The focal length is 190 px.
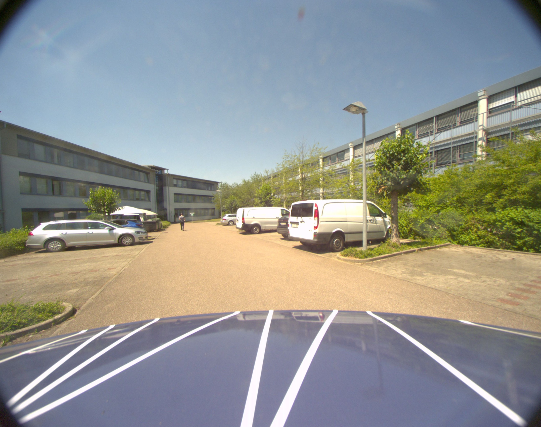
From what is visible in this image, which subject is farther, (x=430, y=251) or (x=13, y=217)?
(x=13, y=217)

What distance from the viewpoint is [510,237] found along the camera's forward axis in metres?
6.03

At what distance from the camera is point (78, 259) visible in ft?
25.7

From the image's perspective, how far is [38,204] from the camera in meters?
17.8

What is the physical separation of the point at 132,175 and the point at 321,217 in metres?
33.8

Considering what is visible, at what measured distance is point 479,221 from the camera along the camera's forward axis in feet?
22.3

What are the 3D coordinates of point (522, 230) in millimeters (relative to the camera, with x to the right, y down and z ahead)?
(7748, 472, 5866)

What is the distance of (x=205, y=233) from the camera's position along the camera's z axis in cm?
1630

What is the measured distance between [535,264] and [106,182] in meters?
35.4

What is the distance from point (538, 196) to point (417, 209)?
4.20 m

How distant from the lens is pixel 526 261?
5.37m

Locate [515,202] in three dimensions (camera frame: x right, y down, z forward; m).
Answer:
(7.70, -0.41, 5.99)

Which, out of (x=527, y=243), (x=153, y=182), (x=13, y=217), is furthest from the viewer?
(x=153, y=182)

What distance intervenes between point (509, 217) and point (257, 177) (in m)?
32.4

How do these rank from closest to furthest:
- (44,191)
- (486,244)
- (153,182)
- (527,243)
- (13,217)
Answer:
(527,243) < (486,244) < (13,217) < (44,191) < (153,182)

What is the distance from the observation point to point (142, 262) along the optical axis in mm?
6934

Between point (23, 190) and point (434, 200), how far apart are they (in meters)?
30.9

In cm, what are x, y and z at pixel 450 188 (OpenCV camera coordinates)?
(876, -133, 930)

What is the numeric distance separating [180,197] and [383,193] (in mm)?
41820

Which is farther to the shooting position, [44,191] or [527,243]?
[44,191]

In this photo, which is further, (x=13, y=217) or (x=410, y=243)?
(x=13, y=217)

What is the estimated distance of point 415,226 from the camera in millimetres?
8437

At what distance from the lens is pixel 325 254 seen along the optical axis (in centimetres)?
698
